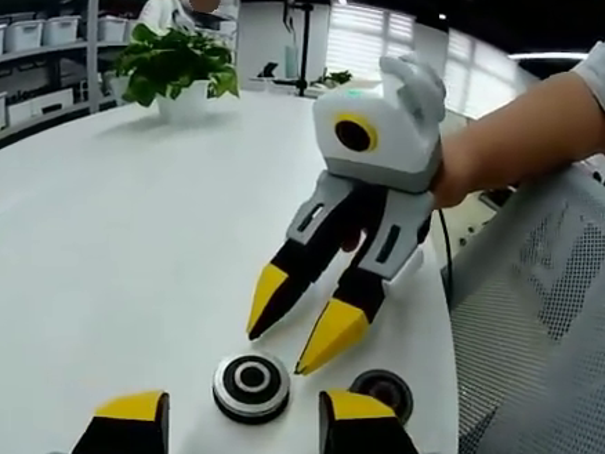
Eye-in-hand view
How much more depth does the point at (275, 22) have than the point at (310, 429) in mm?
Answer: 4042 mm.
How much distance separates the camera from the point at (95, 84) in mm?
Answer: 1757 mm.
Not the pixel distance, the real one: how far is the point at (275, 22) from the point at (289, 199) in mm?
Answer: 5195 mm.
depth from camera for the point at (221, 222)
Give it in mm.
Answer: 307 mm.
If I drew a straight line from the point at (207, 40) to the point at (95, 84), how long would it be in mm?
Answer: 1895 mm.
How far away from the viewer does the point at (207, 40) sit in mm?
Answer: 666 mm.
What's the distance between the point at (83, 95) and the point at (310, 429) in mm?
Answer: 2892 mm.
which is nearer, the point at (289, 199) or the point at (83, 95)
Answer: The point at (289, 199).
